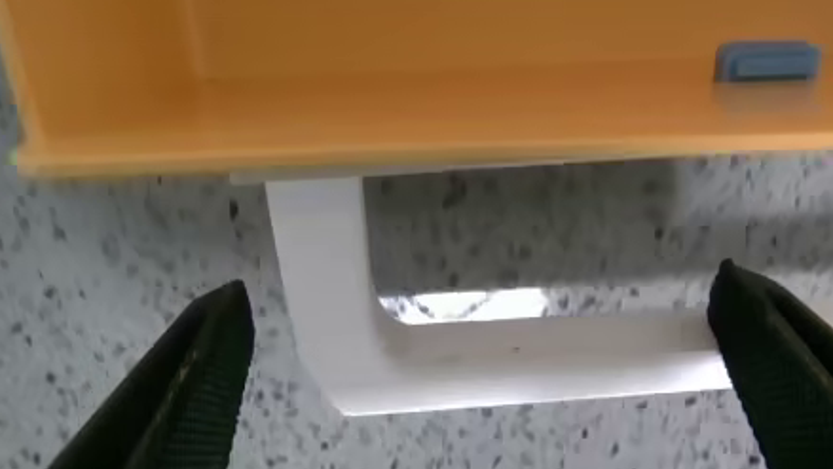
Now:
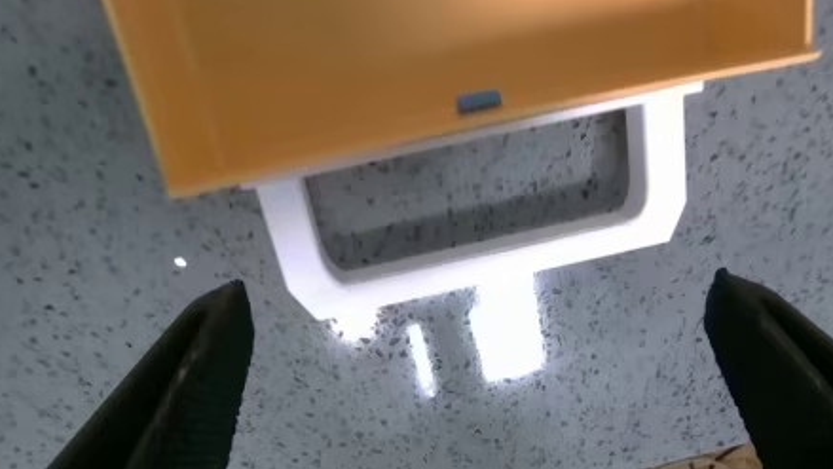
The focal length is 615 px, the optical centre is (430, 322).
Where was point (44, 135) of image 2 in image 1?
[59, 448]
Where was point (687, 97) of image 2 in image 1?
out of view
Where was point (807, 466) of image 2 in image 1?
on the gripper
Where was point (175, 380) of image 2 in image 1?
on the gripper
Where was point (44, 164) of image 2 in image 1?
out of view
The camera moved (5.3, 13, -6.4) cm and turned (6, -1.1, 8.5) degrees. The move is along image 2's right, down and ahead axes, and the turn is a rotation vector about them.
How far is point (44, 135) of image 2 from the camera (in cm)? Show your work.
In image 1: (59, 448)
Lens distortion: small
With the camera's turn undone = (59, 448) rotated by (-6, 1.1, -8.5) degrees = (91, 569)
Shift in y = 569 - 135 = 434 px
Pixels from centre = 569 - 322 = 247 px
Depth = (focal length · move down - pixels from centre · move ahead) / shift = (615 · 13 - 247 · (-6.4)) / 434 = (7995 - (-1580.8)) / 434 = 9575.8 / 434 = 22.1 cm
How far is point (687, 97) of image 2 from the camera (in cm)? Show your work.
In image 1: out of view, so can't triangulate
Estimated depth ≈ 24.1 cm
